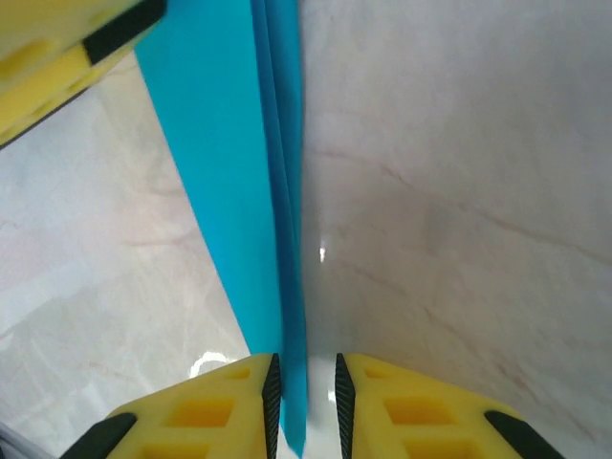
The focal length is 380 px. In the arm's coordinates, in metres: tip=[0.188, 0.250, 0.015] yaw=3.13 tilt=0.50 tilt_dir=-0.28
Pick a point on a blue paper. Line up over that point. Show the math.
Blue paper: pixel (220, 61)
Going straight down, the gripper lands at: (322, 353)
Gap right in the picture ≈ -0.023 m
Gap up in the picture ≈ 0.073 m
Picture right, in the arm's axes = (cos(yaw), sin(yaw)) = (cos(3.13), sin(3.13)) = (-1.000, 0.012)
Picture up, in the arm's axes = (-sin(yaw), cos(yaw)) = (-0.012, -1.000)
Move = gap right * picture right + gap up * picture up = -0.023 * (-1.000, 0.012) + 0.073 * (-0.012, -1.000) = (0.022, -0.073) m
New position = tip + move = (0.188, 0.250) + (0.022, -0.073) = (0.210, 0.177) m
Distance to move = sqrt(0.022^2 + (-0.073)^2) = 0.076 m
Lined up to begin with (within 0.02 m)? 0.076 >= 0.02, so no
